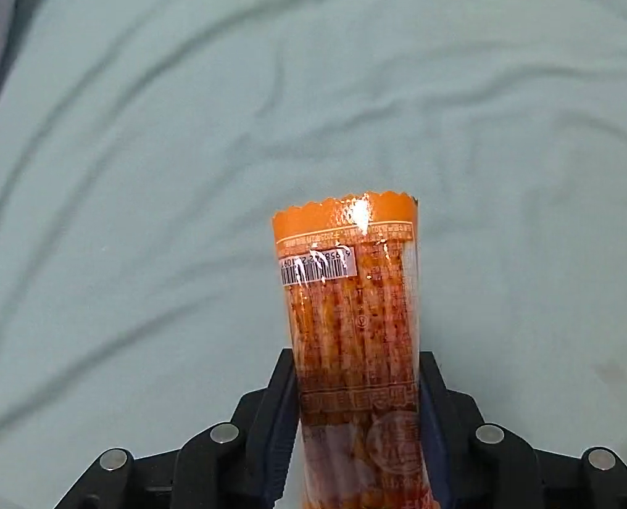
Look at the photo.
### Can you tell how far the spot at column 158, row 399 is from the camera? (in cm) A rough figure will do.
24 centimeters

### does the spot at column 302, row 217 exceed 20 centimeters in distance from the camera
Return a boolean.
false

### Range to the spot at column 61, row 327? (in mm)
252 millimeters

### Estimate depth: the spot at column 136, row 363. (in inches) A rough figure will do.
10 inches

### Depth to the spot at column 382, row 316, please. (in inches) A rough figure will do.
4 inches

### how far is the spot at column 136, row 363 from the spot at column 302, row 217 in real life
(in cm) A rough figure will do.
20 centimeters

